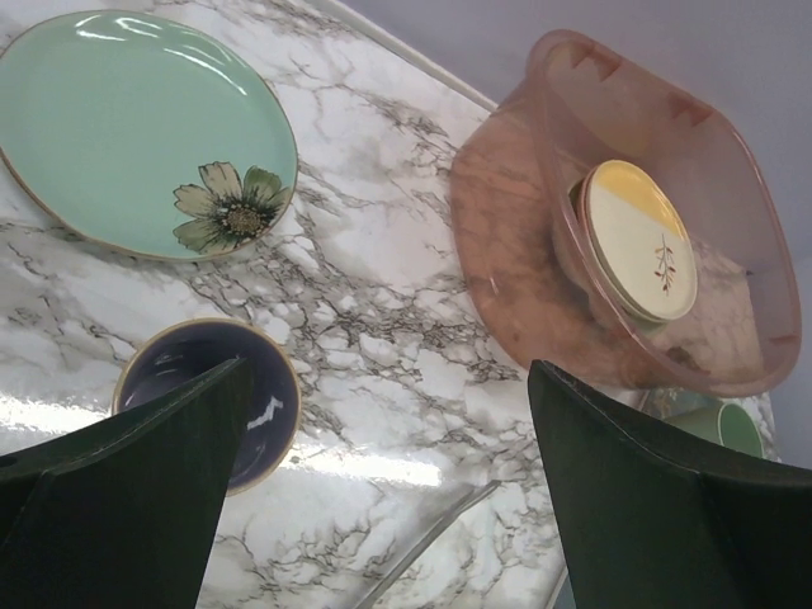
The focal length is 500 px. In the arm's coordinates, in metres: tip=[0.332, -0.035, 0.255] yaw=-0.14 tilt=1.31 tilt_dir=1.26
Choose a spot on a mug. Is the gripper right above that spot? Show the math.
Mug: at (265, 425)
Going straight down, the gripper lands at: (210, 449)
Offset right in the picture ≈ 0.008 m
Offset up in the picture ≈ 0.004 m
Picture right, in the arm's axes = (cos(yaw), sin(yaw)) = (cos(-0.14), sin(-0.14)) = (0.990, -0.140)
Picture up, in the arm's axes = (-sin(yaw), cos(yaw)) = (0.140, 0.990)
Move = offset right × picture right + offset up × picture up = 0.008 × (0.990, -0.140) + 0.004 × (0.140, 0.990) = (0.008, 0.003) m
New position = tip + move = (0.332, -0.035) + (0.008, 0.003) = (0.340, -0.032) m
Distance to move = √(0.008² + 0.003²) = 0.009 m
Lined up (within 0.02 m)? 0.009 < 0.02, so yes
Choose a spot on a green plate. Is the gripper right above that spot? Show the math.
Green plate: at (140, 127)
Going straight down, the gripper lands at: (210, 449)
Offset right in the picture ≈ -0.086 m
Offset up in the picture ≈ 0.222 m
Picture right, in the arm's axes = (cos(yaw), sin(yaw)) = (cos(-0.14), sin(-0.14)) = (0.990, -0.140)
Picture up, in the arm's axes = (-sin(yaw), cos(yaw)) = (0.140, 0.990)
Move = offset right × picture right + offset up × picture up = -0.086 × (0.990, -0.140) + 0.222 × (0.140, 0.990) = (-0.054, 0.232) m
New position = tip + move = (0.332, -0.035) + (-0.054, 0.232) = (0.278, 0.197) m
Distance to move = √((-0.054)² + 0.232²) = 0.238 m
Lined up (within 0.02 m)? 0.238 ≥ 0.02, so no
